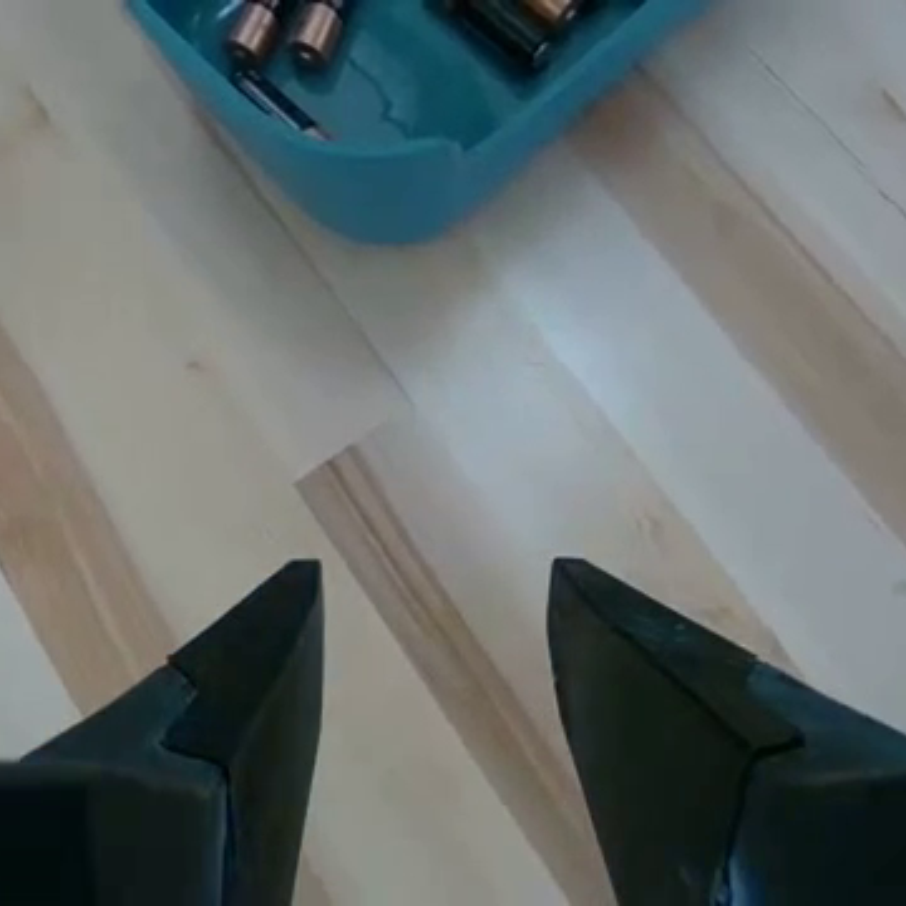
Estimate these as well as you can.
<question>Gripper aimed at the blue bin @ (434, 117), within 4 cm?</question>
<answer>no</answer>
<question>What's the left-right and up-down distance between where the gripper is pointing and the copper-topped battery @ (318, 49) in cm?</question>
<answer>left 2.2 cm, up 8.8 cm</answer>
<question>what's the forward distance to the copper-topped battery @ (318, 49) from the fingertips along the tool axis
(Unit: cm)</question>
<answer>19.4 cm</answer>
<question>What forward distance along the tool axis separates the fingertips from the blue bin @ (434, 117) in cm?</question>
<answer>18.6 cm</answer>
